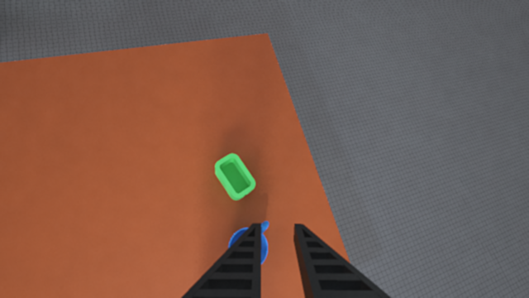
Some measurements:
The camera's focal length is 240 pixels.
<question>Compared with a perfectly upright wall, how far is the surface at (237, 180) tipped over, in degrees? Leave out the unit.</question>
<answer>89</answer>
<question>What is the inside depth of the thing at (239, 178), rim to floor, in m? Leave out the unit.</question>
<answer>0.040</answer>
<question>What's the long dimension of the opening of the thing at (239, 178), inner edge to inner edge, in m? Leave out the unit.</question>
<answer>0.073</answer>
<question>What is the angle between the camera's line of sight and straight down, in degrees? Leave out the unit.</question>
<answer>21</answer>
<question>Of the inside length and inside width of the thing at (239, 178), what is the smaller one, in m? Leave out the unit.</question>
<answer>0.038</answer>
